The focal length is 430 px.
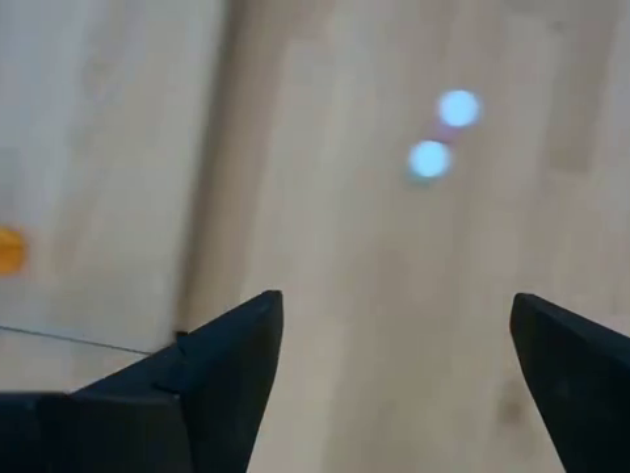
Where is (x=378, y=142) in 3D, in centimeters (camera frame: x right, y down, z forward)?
(5.7, -8.2, 37.0)

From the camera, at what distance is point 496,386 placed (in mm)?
354

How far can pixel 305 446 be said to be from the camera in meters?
0.38

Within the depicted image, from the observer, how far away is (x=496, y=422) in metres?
0.35

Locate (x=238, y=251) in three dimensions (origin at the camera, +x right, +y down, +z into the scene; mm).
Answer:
(-67, 13, 385)

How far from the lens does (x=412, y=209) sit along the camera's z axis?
0.37m

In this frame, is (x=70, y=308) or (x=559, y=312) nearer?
(x=559, y=312)

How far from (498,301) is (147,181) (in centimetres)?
30.7

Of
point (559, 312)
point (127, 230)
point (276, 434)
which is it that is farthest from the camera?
point (276, 434)

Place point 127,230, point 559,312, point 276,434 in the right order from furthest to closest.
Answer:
point 276,434 → point 127,230 → point 559,312

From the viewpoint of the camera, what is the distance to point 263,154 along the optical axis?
383 millimetres

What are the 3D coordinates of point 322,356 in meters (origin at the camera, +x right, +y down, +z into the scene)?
(0.007, 0.106, 0.374)

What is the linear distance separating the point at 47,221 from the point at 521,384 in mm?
416

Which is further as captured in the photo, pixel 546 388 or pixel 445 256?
pixel 445 256

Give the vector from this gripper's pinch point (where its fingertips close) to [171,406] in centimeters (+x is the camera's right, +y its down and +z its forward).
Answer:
(-4.1, 0.2, -4.9)

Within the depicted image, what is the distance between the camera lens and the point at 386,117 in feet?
1.21

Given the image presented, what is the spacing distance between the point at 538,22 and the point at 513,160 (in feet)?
0.41

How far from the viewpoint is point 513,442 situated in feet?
1.15

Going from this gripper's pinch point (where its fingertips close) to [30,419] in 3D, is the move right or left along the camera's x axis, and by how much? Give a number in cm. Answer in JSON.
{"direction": "left", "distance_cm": 4.5}

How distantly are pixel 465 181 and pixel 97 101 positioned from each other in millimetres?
308

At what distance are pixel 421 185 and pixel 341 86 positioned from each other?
0.11m

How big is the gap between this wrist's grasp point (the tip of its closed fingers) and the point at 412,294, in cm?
26.7

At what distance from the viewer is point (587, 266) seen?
34.5cm

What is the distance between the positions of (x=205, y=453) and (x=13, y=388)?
438 millimetres

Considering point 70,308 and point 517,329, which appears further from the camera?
point 70,308

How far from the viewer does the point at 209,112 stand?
349 mm

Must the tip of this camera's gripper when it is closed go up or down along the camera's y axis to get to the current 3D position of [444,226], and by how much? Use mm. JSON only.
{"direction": "up", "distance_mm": 29}
